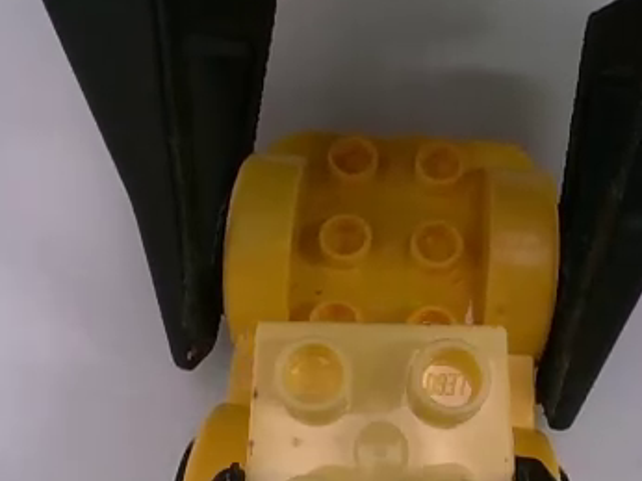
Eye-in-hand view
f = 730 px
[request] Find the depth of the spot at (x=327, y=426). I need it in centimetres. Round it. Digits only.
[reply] 9
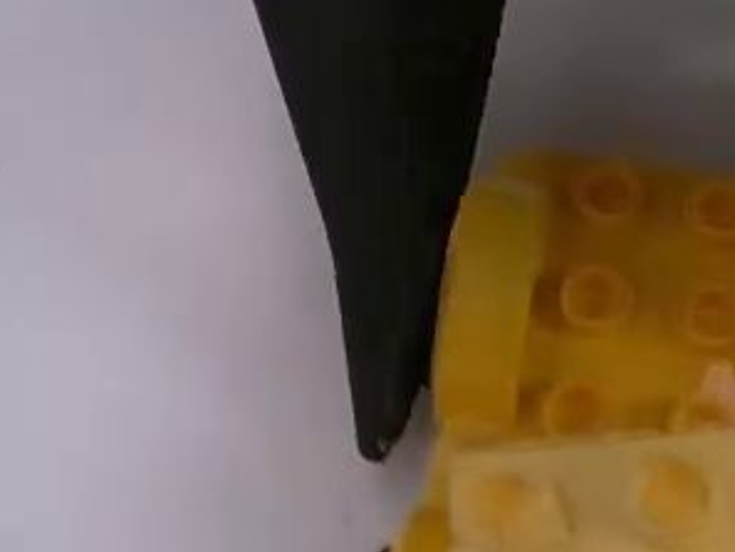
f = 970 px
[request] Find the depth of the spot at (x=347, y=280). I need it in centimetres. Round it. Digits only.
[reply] 12
